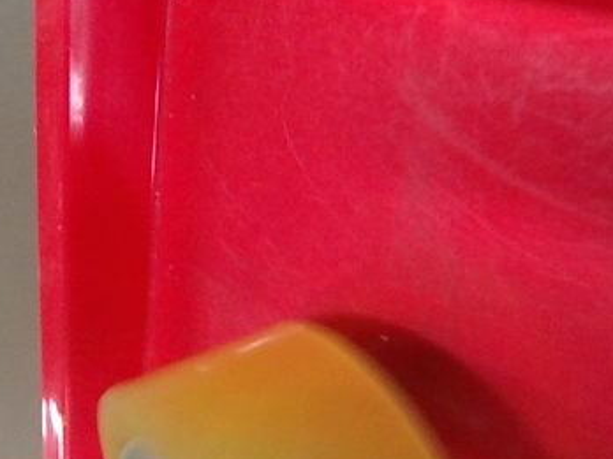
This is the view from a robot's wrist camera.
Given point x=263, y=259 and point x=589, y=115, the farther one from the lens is point x=263, y=259.
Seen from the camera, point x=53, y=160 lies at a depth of 213 mm.
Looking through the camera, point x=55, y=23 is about 201 mm away.
